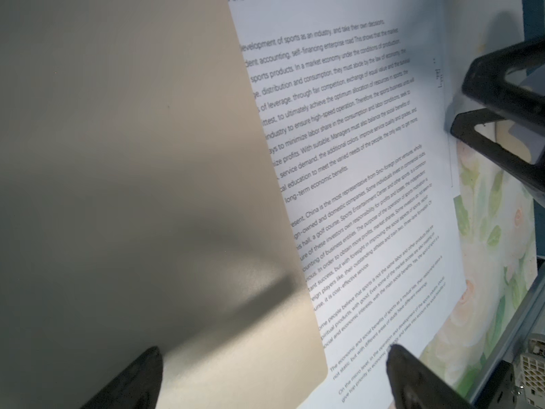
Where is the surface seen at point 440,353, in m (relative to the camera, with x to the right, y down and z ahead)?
(0.163, 0.135, 0.210)

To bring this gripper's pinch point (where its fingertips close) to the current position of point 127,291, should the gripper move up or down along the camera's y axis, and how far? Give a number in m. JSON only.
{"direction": "up", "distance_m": 0.026}

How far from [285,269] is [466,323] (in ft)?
0.814

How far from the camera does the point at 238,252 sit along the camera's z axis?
11.0cm

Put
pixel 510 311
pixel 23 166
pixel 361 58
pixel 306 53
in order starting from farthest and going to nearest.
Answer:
pixel 510 311, pixel 361 58, pixel 306 53, pixel 23 166

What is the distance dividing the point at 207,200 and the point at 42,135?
5.6cm

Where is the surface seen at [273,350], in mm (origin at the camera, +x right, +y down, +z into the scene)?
(0, 75, 120)

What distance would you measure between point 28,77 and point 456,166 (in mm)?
282

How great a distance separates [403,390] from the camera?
7.5 centimetres

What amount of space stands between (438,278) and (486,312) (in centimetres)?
13.3

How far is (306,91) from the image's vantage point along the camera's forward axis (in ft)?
0.420

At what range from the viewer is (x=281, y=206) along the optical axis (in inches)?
4.69

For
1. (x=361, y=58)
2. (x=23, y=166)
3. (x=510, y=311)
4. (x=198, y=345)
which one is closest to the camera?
(x=23, y=166)

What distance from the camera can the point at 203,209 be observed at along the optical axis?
10.1 centimetres

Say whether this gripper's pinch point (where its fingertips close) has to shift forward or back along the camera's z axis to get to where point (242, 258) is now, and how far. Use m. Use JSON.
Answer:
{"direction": "forward", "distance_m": 0.021}

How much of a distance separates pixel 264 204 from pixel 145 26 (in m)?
0.080

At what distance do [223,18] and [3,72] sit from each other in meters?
0.078

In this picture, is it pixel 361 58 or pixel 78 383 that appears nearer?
pixel 78 383

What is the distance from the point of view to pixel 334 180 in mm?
139

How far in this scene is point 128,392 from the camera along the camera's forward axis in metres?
0.067

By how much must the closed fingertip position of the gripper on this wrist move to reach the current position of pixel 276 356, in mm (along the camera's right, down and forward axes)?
(3, 21, 31)

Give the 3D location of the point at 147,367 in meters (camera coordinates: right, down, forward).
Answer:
(-0.045, 0.054, 0.077)

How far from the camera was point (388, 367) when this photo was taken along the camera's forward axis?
0.086 meters

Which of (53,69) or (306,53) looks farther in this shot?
(306,53)

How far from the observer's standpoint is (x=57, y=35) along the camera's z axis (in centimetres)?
7.9

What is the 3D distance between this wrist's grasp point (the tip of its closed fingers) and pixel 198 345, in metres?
0.035

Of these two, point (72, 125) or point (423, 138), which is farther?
point (423, 138)
